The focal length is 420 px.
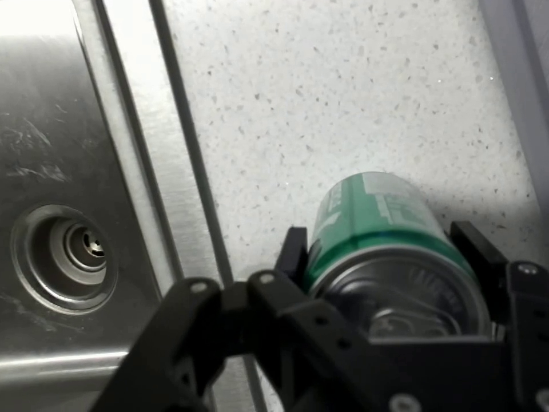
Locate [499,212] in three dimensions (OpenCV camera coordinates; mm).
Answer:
(114, 3, 206)

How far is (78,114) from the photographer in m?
0.362

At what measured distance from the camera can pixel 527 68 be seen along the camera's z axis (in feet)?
0.614

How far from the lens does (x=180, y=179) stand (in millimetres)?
238

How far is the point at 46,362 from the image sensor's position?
1.331 ft

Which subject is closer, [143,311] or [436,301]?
[436,301]

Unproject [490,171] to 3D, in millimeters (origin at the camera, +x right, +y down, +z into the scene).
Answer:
(107, -17, 202)

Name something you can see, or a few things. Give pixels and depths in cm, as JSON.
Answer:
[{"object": "can", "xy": [372, 217], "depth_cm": 14.0}, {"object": "steel sink", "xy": [35, 161], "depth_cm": 38.5}]

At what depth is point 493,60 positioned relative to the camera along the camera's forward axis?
7.46 inches

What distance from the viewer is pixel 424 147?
0.206m

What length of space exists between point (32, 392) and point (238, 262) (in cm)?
28.3

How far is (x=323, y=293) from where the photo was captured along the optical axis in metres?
0.124

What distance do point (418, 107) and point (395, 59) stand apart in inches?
1.01

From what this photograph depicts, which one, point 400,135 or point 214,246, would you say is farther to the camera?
point 214,246

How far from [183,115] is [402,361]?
0.589ft

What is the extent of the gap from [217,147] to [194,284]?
0.124 meters

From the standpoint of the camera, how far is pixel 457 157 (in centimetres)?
20.4

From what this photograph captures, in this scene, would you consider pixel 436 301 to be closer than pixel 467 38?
Yes
